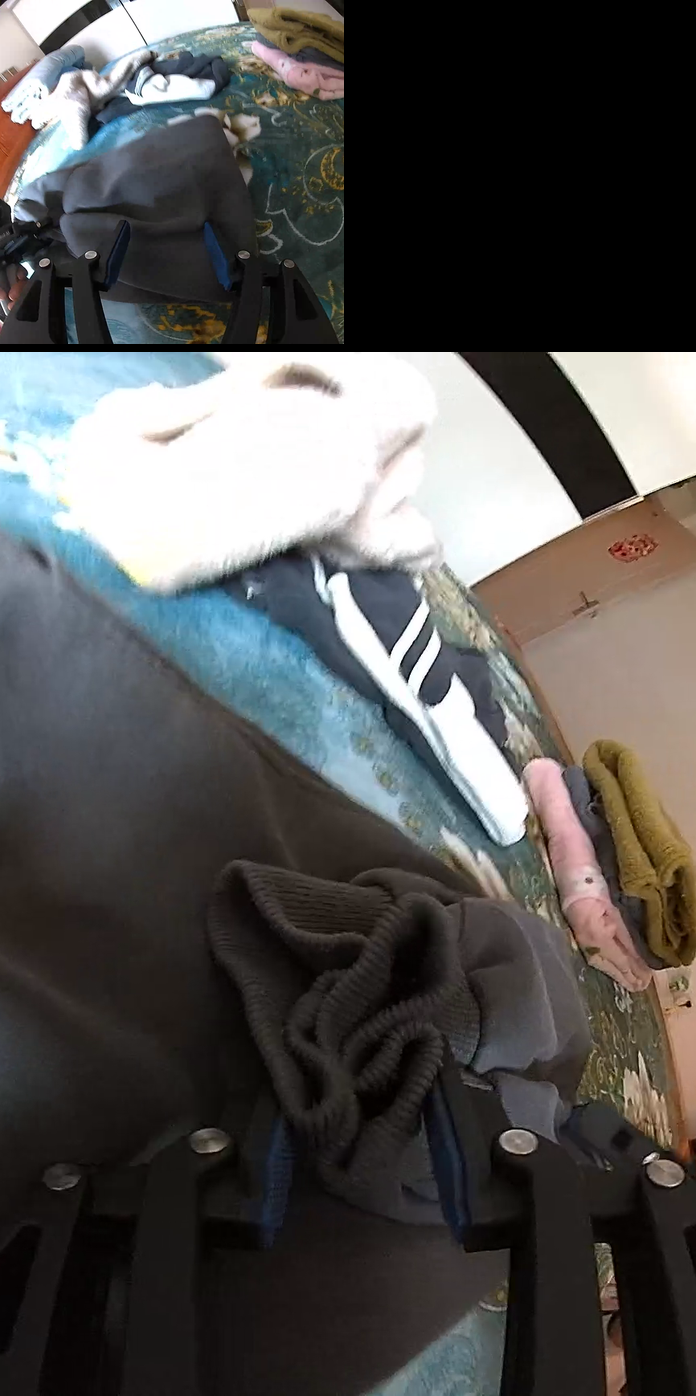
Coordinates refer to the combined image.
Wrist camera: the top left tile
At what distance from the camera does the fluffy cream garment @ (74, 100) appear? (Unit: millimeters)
284mm.
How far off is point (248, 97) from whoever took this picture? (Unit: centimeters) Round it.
22cm.
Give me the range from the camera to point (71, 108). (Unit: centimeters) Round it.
28cm.
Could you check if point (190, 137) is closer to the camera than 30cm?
Yes.
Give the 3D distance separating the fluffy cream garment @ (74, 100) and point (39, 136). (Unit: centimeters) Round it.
87cm.
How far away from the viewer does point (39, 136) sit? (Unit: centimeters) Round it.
81cm.
